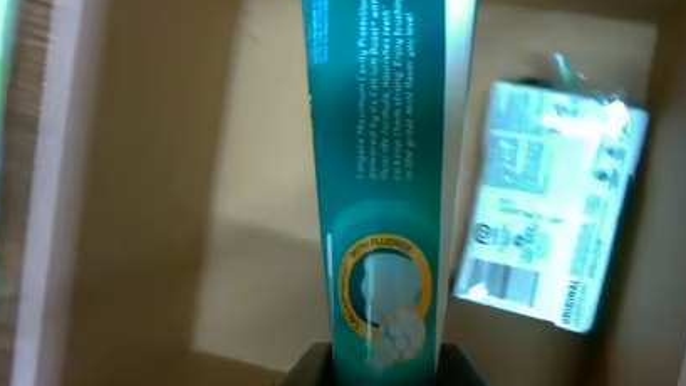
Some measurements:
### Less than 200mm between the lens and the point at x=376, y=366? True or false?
true

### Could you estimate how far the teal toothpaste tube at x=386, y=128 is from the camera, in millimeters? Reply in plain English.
Measured from the camera, the teal toothpaste tube at x=386, y=128 is 71mm away.

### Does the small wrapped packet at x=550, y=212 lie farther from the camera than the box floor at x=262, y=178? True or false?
false

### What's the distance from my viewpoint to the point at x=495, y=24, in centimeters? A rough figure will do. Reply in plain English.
The point at x=495, y=24 has a depth from the camera of 22cm.

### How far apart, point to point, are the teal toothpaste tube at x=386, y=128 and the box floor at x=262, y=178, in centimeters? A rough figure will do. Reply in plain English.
The vector from the teal toothpaste tube at x=386, y=128 to the box floor at x=262, y=178 has a length of 19cm.

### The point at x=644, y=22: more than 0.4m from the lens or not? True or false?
false

